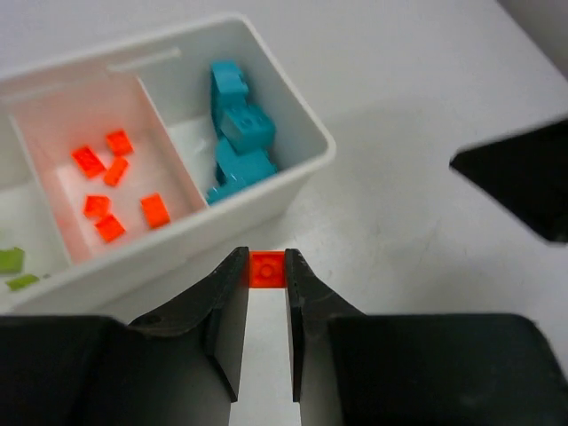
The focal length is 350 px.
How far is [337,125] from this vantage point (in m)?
0.35

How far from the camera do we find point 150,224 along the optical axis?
0.878 ft

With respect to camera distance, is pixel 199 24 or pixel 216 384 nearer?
pixel 216 384

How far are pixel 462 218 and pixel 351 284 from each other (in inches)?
5.32

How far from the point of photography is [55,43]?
0.34m

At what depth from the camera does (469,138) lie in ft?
1.23

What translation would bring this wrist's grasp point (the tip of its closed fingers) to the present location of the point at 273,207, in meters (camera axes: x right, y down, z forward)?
(-0.004, -0.024, 0.118)

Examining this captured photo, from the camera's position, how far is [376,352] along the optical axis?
0.03 metres

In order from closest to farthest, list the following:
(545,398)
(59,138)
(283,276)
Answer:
(545,398)
(283,276)
(59,138)

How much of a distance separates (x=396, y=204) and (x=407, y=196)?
0.02 metres

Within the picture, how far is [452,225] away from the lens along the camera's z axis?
329 mm

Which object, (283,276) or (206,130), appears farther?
(206,130)

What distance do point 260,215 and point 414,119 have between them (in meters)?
0.22

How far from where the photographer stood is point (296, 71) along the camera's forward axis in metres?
0.37

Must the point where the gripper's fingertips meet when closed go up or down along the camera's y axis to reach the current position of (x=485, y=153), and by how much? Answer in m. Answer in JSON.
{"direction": "up", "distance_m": 0.053}

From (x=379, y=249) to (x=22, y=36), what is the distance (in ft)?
1.29

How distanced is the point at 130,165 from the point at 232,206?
14.5 centimetres

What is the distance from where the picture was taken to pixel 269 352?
0.26 meters

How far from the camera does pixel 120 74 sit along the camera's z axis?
0.797 ft

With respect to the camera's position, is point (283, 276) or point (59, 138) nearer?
point (283, 276)

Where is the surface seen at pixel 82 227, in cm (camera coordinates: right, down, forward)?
(-15.7, 0.7, 26.7)

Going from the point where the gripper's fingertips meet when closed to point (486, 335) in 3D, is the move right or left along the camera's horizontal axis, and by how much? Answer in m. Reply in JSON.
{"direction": "right", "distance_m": 0.025}

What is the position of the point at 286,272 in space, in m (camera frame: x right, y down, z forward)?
(0.000, 0.019, 0.123)

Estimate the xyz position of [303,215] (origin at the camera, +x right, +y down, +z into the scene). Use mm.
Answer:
(16, -2, 309)

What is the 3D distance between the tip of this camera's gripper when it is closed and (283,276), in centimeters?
1.6

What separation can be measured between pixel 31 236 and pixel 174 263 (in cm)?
11.8

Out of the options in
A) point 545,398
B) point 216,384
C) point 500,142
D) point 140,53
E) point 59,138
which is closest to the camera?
point 545,398
